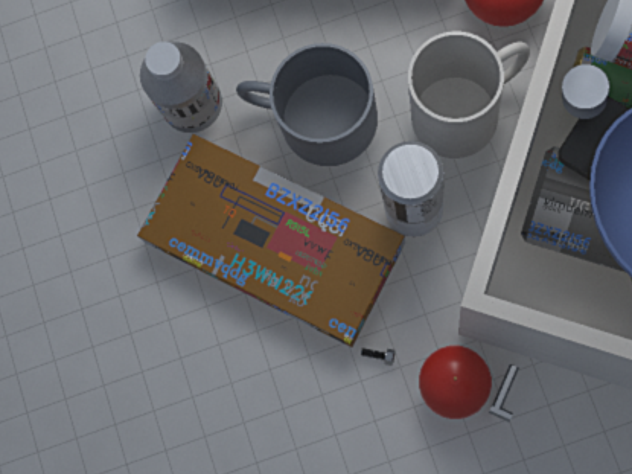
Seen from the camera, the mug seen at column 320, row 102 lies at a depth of 113.2cm.
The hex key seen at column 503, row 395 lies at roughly 105.6cm from the camera.
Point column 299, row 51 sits 106.4cm from the camera.
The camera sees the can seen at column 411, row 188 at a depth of 97.2cm.
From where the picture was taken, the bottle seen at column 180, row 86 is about 104.8cm away.
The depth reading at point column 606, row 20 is 96.8cm.
